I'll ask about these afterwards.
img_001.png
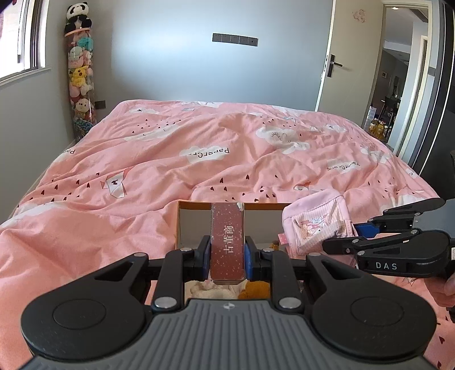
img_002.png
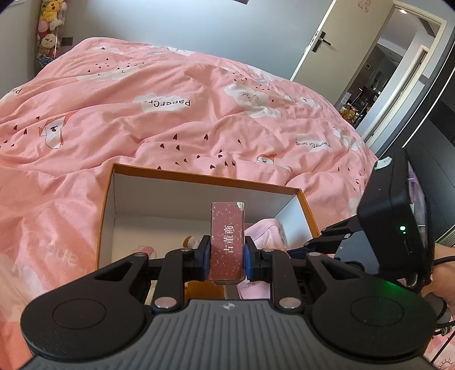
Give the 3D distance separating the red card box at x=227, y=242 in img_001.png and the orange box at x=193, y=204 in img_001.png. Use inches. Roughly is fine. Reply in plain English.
About 9 inches.
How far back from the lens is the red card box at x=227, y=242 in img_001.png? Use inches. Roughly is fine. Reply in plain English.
It's about 5 inches away.
